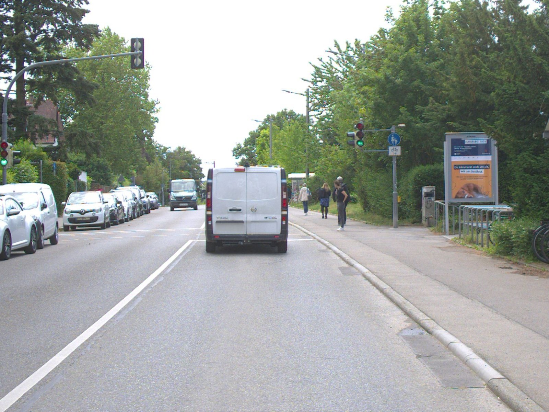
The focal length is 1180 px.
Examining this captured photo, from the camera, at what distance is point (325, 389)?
8830mm

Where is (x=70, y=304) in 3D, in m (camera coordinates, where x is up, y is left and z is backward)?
(-1.24, 2.59, -14.96)

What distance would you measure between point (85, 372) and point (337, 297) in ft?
22.3

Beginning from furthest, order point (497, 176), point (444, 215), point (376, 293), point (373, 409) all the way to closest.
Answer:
point (444, 215) → point (497, 176) → point (376, 293) → point (373, 409)

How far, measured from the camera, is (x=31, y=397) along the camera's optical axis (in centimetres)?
842

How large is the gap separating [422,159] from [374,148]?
2.68m

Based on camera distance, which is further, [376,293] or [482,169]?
[482,169]

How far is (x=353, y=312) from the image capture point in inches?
557

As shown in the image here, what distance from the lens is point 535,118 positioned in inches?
939

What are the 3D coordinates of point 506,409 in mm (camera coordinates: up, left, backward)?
(-1379, -1585, -8032)

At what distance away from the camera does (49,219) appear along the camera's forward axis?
31.2 metres

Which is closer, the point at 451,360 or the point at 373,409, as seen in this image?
the point at 373,409

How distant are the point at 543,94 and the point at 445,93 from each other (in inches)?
560

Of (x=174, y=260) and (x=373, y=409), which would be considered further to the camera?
(x=174, y=260)

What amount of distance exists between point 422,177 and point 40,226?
17543 mm

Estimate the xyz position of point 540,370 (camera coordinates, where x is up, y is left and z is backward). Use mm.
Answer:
(-1289, -2098, -9258)

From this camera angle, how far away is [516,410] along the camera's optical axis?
26.1 feet

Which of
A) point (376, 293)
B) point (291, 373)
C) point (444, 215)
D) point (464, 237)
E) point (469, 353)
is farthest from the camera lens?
point (444, 215)

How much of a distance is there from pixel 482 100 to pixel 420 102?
875 cm

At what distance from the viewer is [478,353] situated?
1026 centimetres

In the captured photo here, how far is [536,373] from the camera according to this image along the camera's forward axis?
920cm

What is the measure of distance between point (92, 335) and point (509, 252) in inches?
552

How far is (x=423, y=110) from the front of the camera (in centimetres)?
4392
